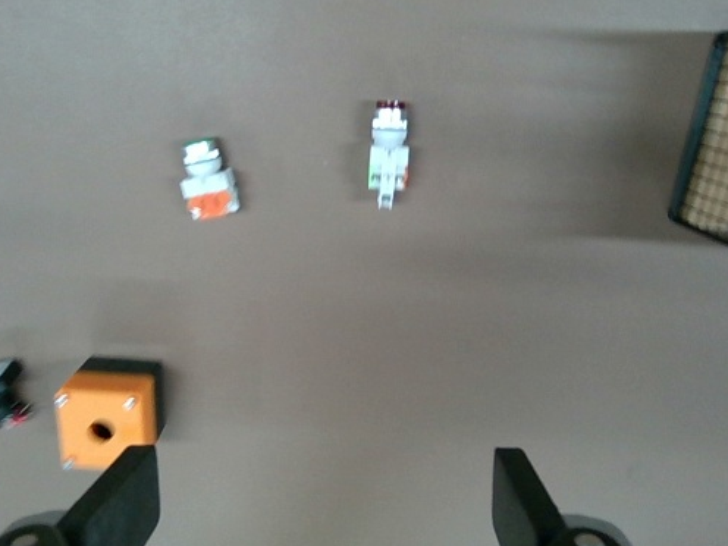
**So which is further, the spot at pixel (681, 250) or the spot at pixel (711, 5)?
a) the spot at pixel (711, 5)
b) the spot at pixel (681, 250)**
b)

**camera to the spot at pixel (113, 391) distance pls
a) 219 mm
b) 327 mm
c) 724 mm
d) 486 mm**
d)

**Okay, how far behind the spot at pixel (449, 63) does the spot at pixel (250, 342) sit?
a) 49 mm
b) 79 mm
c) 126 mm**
b)

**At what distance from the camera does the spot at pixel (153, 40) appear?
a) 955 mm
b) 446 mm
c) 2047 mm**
b)

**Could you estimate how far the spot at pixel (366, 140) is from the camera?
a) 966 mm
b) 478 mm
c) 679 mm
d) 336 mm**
b)

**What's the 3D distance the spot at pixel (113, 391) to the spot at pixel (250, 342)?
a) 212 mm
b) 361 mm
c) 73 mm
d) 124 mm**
d)

